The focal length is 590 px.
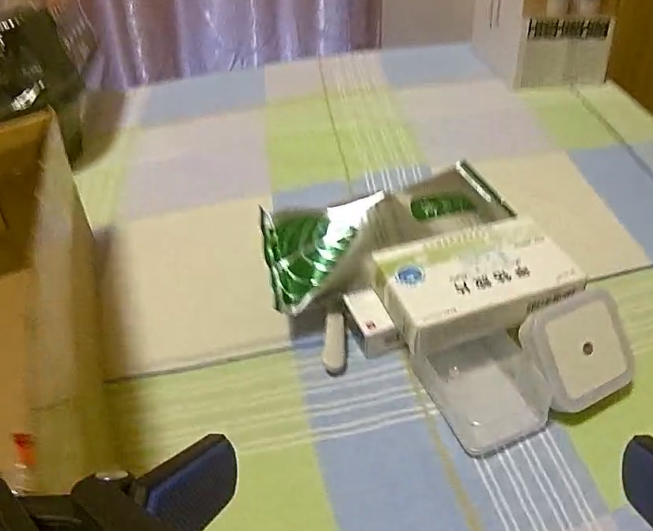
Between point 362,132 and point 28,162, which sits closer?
point 28,162

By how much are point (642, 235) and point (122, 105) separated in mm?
597

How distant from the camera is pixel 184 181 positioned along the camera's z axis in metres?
0.549

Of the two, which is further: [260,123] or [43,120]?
[260,123]

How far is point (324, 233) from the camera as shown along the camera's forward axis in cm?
39.8

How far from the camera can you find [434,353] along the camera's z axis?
0.351 metres

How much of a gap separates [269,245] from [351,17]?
1344 millimetres

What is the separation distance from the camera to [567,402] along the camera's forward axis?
31.5cm

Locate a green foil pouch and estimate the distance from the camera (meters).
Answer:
(316, 253), 0.395 meters

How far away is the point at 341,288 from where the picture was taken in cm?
39.1

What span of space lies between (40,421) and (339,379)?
0.204 metres

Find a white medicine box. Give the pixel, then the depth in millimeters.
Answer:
[482,284], 346 millimeters

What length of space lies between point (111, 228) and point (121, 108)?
0.241m

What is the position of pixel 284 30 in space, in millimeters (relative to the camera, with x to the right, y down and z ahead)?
(-135, -652, 1559)

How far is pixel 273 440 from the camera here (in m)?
0.341

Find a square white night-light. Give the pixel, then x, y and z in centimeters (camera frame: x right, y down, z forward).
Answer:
[589, 352], at (15.4, 5.1, 32.1)

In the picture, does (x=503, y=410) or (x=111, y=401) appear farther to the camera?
(x=111, y=401)

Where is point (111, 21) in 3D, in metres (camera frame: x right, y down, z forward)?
(-0.594, -0.642, 1.407)

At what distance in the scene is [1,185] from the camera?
0.414 metres

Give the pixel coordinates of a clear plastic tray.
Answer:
(482, 403)

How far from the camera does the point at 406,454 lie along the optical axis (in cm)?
32.6
